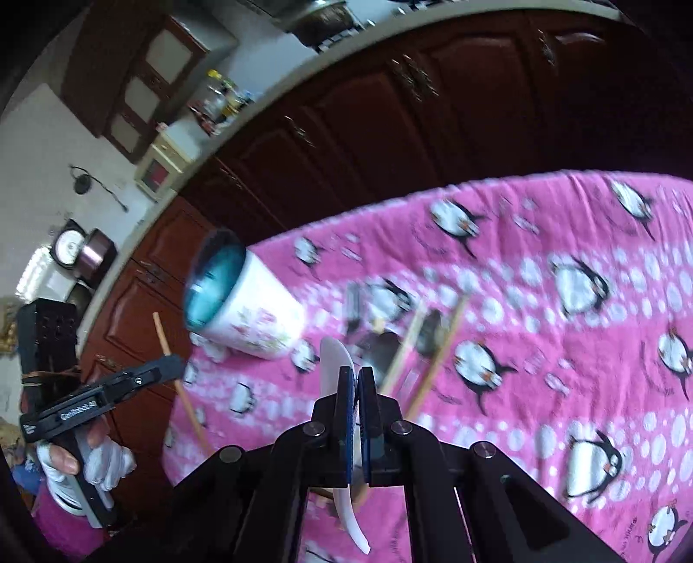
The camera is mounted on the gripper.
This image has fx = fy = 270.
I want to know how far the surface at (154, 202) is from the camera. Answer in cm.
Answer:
136 cm
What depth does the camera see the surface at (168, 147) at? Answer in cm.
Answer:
101 cm
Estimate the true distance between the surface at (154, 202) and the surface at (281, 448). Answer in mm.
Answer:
1987 mm
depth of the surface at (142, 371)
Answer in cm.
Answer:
16 cm
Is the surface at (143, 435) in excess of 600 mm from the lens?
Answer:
yep
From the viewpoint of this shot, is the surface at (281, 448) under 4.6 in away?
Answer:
yep
